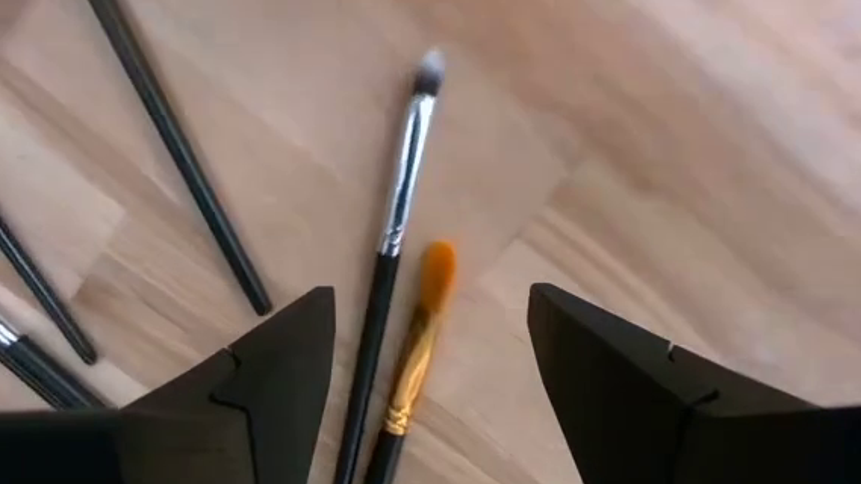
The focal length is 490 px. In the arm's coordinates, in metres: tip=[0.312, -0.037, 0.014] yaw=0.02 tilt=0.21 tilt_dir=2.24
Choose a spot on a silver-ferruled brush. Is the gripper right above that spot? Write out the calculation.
Silver-ferruled brush: at (404, 194)
Spot straight below the gripper: (444, 269)
Gap right in the image: about -0.011 m
Gap up in the image: about 0.020 m
Image right, in the arm's axes = (cos(yaw), sin(yaw)) = (cos(0.02), sin(0.02)) = (1.000, 0.020)
Image up, in the arm's axes = (-sin(yaw), cos(yaw)) = (-0.020, 1.000)
Move = gap right * image right + gap up * image up = -0.011 * (1.000, 0.020) + 0.020 * (-0.020, 1.000) = (-0.011, 0.020) m
New position = tip + move = (0.312, -0.037) + (-0.011, 0.020) = (0.301, -0.017) m
Distance to move = sqrt((-0.011)^2 + 0.020^2) = 0.023 m
Lined up (within 0.02 m)? 0.023 >= 0.02, so no
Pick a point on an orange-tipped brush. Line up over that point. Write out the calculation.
Orange-tipped brush: at (427, 316)
Spot straight below the gripper: (444, 269)
Gap right in the image: about -0.004 m
Gap up in the image: about -0.014 m
Image right, in the arm's axes = (cos(yaw), sin(yaw)) = (cos(0.02), sin(0.02)) = (1.000, 0.020)
Image up, in the arm's axes = (-sin(yaw), cos(yaw)) = (-0.020, 1.000)
Move = gap right * image right + gap up * image up = -0.004 * (1.000, 0.020) + (-0.014) * (-0.020, 1.000) = (-0.004, -0.014) m
New position = tip + move = (0.312, -0.037) + (-0.004, -0.014) = (0.308, -0.051) m
Distance to move = sqrt((-0.004)^2 + (-0.014)^2) = 0.015 m
Lined up before moving (within 0.02 m)? 0.015 < 0.02, so yes
